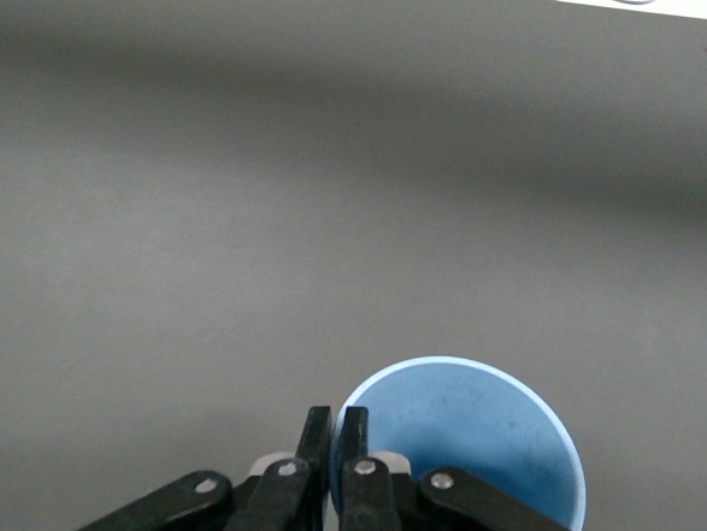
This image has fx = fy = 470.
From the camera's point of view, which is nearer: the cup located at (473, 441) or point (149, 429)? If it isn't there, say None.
the cup located at (473, 441)
